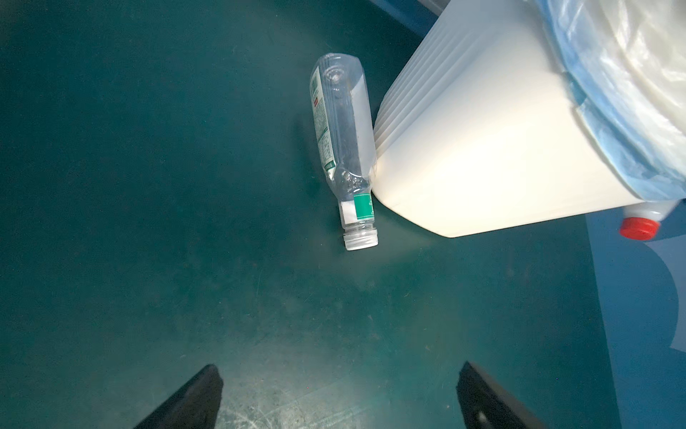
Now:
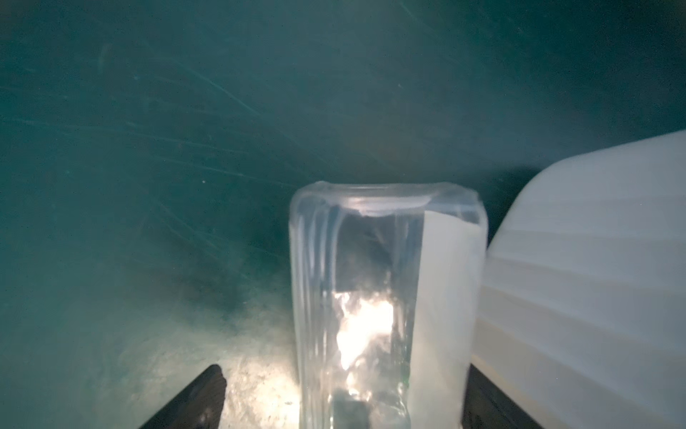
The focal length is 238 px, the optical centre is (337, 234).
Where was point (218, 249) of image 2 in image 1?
[277, 110]
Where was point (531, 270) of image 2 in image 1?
[387, 105]
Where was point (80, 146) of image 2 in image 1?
[228, 72]
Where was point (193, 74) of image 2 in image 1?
[261, 54]
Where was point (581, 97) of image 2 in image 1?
[397, 73]
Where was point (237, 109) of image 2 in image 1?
[277, 66]
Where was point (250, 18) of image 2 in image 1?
[277, 41]
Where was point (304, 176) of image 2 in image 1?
[303, 89]
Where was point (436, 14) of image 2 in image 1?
[337, 44]
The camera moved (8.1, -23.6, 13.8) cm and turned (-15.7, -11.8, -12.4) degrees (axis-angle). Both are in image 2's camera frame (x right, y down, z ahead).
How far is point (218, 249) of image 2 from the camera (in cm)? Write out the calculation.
Match in image 1: (277, 110)
Lens distortion: small, but non-square pixels can throw off triangulation
Depth by eye ~ 11.6 cm
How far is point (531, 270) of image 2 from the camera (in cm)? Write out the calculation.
Match in image 1: (387, 105)
Lens distortion: small, but non-square pixels can throw off triangulation
Depth by eye ~ 11.2 cm
